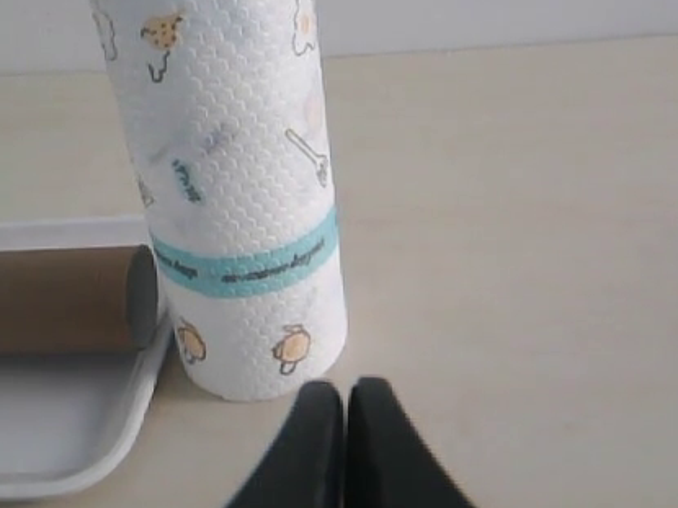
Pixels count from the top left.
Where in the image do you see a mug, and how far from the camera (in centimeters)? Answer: mug not visible
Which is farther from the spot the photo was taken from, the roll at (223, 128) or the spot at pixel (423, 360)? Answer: the spot at pixel (423, 360)
